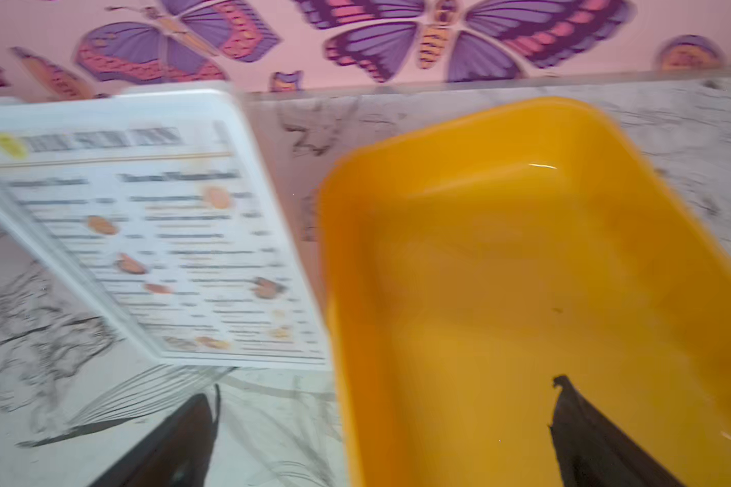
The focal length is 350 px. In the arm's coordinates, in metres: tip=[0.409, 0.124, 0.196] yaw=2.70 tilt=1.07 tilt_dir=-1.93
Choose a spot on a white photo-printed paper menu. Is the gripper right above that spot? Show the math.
White photo-printed paper menu: at (143, 197)
Where the gripper would land: (419, 448)
Gap right in the picture ≈ -0.127 m
Gap up in the picture ≈ 0.093 m
Picture right, in the arm's axes = (cos(yaw), sin(yaw)) = (cos(2.70), sin(2.70)) = (-0.904, 0.427)
Picture up, in the arm's axes = (-sin(yaw), cos(yaw)) = (-0.427, -0.904)
Move = gap right × picture right + gap up × picture up = -0.127 × (-0.904, 0.427) + 0.093 × (-0.427, -0.904) = (0.075, -0.138) m
Target = tip + move = (0.409, 0.124) + (0.075, -0.138) = (0.484, -0.014) m
Distance to move = √(0.075² + (-0.138)²) = 0.157 m
Lined up (within 0.02 m)? 0.157 ≥ 0.02, so no
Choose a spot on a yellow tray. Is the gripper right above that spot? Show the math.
Yellow tray: at (519, 261)
Where the gripper would land: (419, 448)
Gap right in the picture ≈ 0.093 m
Gap up in the picture ≈ 0.128 m
Picture right, in the arm's axes = (cos(yaw), sin(yaw)) = (cos(2.70), sin(2.70)) = (-0.904, 0.427)
Picture up, in the arm's axes = (-sin(yaw), cos(yaw)) = (-0.427, -0.904)
Move = gap right × picture right + gap up × picture up = 0.093 × (-0.904, 0.427) + 0.128 × (-0.427, -0.904) = (-0.139, -0.076) m
Target = tip + move = (0.409, 0.124) + (-0.139, -0.076) = (0.270, 0.048) m
Distance to move = √((-0.139)² + (-0.076)²) = 0.158 m
Lined up (within 0.02 m)? 0.158 ≥ 0.02, so no
